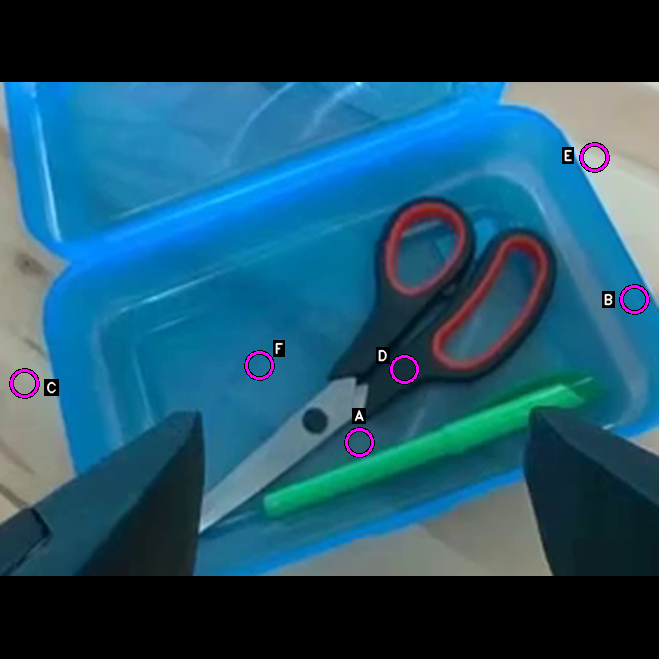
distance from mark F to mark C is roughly 4.1 inches
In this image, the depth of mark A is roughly 11.8 inches.
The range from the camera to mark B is 10.9 inches.
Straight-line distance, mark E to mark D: 5.1 inches.
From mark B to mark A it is 4.5 inches.
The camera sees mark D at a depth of 11.8 inches.
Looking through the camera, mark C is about 12.9 inches away.
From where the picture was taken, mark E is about 13.1 inches away.
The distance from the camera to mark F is 12.4 inches.
